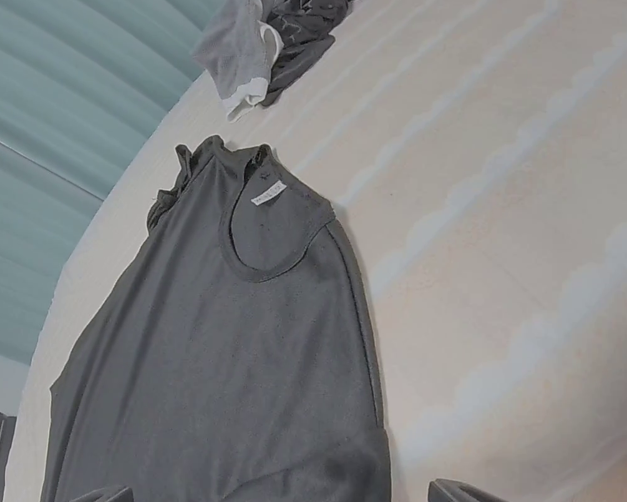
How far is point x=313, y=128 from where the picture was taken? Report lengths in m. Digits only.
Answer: 0.315
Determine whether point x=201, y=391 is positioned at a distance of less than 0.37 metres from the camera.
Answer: yes
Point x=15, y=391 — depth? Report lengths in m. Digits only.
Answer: 1.675
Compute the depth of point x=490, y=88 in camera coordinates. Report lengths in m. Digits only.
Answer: 0.200
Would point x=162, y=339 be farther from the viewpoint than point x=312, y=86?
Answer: no
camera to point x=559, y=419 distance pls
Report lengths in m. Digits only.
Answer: 0.094
